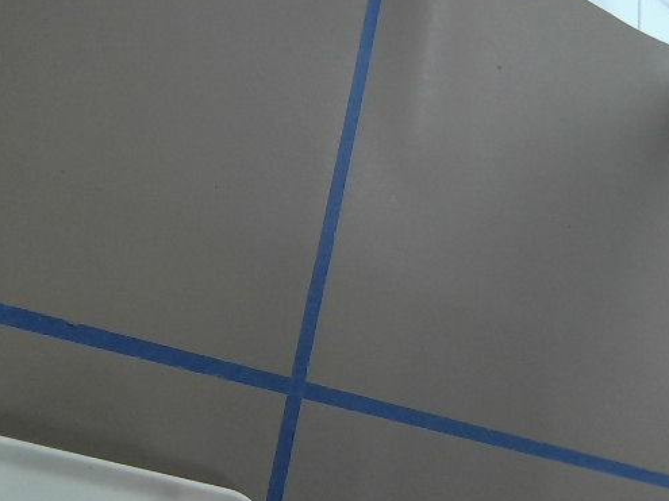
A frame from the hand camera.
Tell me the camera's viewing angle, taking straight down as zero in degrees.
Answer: 30
